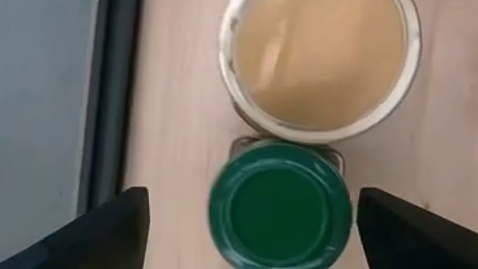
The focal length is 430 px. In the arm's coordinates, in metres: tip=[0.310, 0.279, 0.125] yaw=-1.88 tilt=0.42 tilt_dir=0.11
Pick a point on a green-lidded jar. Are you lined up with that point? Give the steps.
Green-lidded jar: pixel (282, 214)
Where the gripper would land: (262, 201)
Gap right in the picture ≈ 0.005 m
Gap up in the picture ≈ -0.004 m
Picture right, in the arm's axes = (cos(yaw), sin(yaw)) = (cos(-1.88), sin(-1.88)) = (-0.304, -0.953)
Picture up, in the arm's axes = (-sin(yaw), cos(yaw)) = (0.953, -0.304)
Move = gap right × picture right + gap up × picture up = 0.005 × (-0.304, -0.953) + (-0.004) × (0.953, -0.304) = (-0.005, -0.004) m
Target = tip + move = (0.310, 0.279) + (-0.005, -0.004) = (0.305, 0.275) m
Distance to move = √((-0.005)² + (-0.004)²) = 0.006 m
Lined up (within 0.02 m)? 0.006 < 0.02, so yes
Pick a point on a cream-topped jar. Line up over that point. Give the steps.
Cream-topped jar: pixel (321, 45)
Where the gripper would land: (262, 201)
Gap right in the picture ≈ 0.018 m
Gap up in the picture ≈ 0.046 m
Picture right, in the arm's axes = (cos(yaw), sin(yaw)) = (cos(-1.88), sin(-1.88)) = (-0.304, -0.953)
Picture up, in the arm's axes = (-sin(yaw), cos(yaw)) = (0.953, -0.304)
Move = gap right × picture right + gap up × picture up = 0.018 × (-0.304, -0.953) + 0.046 × (0.953, -0.304) = (0.038, -0.031) m
Target = tip + move = (0.310, 0.279) + (0.038, -0.031) = (0.348, 0.248) m
Distance to move = √(0.038² + (-0.031)²) = 0.049 m
Lined up to begin with (within 0.02 m)? 0.049 ≥ 0.02, so no
